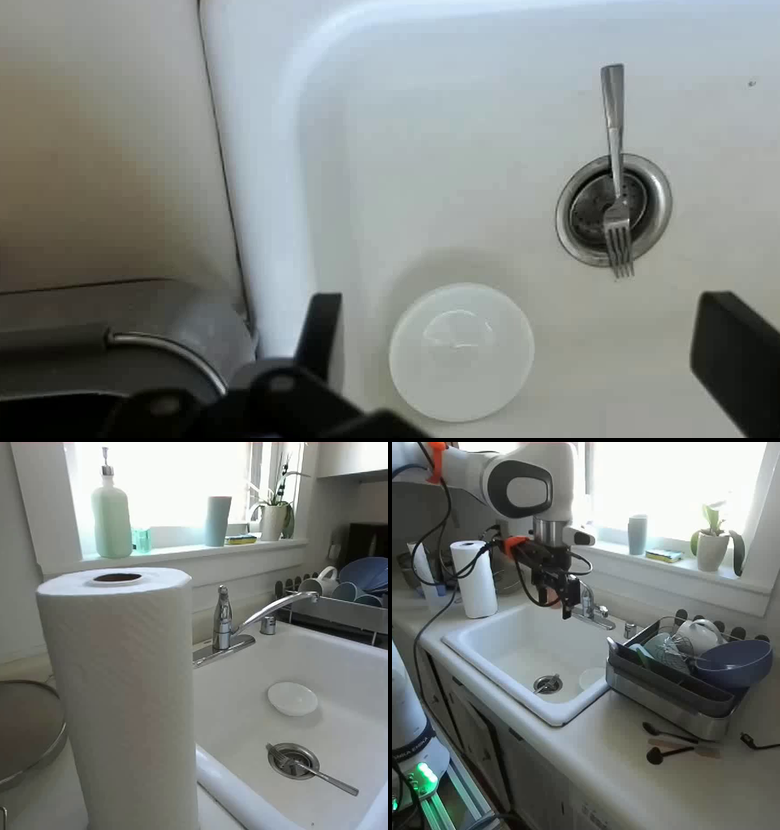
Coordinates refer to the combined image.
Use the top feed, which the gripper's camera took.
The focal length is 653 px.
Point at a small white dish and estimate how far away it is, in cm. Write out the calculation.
Pixel: (462, 352)
Opposite edges: (408, 405), (513, 300)
Size in the image = √((513 − 408)² + (405 − 300)²) = 148 px
Physical size ≈ 14.2 cm
Distance from the camera = focal length × physical size / size in the image = 653 × 14.2 / 148 = 62.7 cm
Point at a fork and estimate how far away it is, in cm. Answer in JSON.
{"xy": [614, 163], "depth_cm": 61.3}
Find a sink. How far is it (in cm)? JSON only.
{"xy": [259, 141], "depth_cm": 36.4}
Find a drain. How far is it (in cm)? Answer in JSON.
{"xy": [659, 220], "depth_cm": 63.8}
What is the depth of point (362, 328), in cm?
61.5
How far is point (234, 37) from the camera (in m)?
0.352
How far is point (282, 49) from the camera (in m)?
0.357
